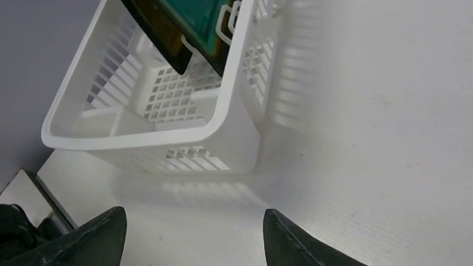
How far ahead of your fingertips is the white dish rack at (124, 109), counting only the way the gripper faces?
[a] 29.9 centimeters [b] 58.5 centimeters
a
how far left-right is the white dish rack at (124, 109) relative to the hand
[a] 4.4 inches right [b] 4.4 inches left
b
